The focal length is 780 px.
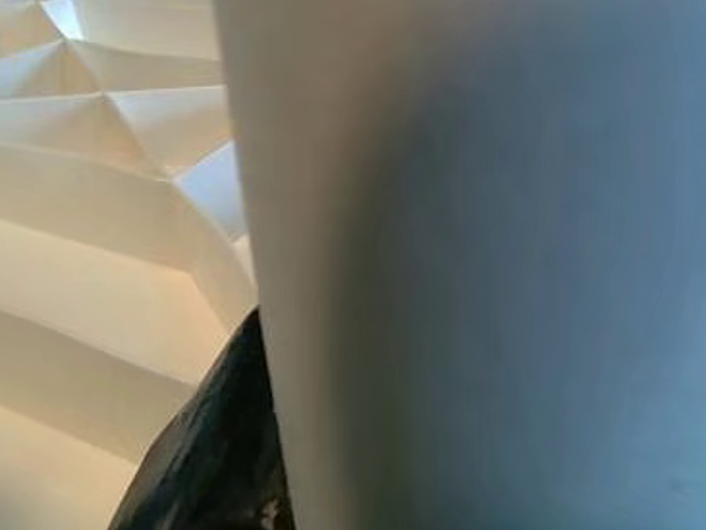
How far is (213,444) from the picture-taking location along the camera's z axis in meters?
0.07

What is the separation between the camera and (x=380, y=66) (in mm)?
48

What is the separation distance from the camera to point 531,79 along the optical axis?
0.04m

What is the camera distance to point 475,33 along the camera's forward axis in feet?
0.15

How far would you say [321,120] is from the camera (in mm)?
51

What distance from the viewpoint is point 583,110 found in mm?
46

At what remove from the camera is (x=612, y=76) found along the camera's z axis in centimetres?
4.4

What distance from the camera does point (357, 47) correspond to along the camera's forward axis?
0.156 ft

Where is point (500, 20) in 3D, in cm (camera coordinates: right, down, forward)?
(0.9, -1.5, 4.4)

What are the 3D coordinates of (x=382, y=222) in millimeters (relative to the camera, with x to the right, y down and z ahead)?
(2, -3, 53)

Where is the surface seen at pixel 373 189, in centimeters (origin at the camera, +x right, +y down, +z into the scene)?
(0.1, -0.5, 5.2)

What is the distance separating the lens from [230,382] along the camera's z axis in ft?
0.23
